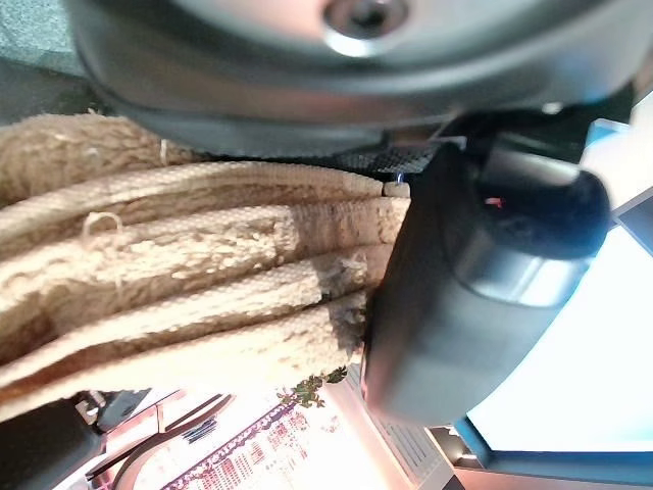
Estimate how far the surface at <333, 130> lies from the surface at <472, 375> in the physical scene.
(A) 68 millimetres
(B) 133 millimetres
(A) 68 millimetres
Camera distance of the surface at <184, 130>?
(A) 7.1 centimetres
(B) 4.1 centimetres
(A) 7.1 centimetres
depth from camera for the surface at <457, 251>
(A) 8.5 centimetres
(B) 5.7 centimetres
(B) 5.7 centimetres
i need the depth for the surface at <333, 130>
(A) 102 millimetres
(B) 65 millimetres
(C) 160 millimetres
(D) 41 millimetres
(B) 65 millimetres
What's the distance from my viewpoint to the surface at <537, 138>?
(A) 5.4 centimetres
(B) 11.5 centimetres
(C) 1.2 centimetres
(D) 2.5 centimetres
(A) 5.4 centimetres
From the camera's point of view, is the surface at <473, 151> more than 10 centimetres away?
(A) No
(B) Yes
(A) No
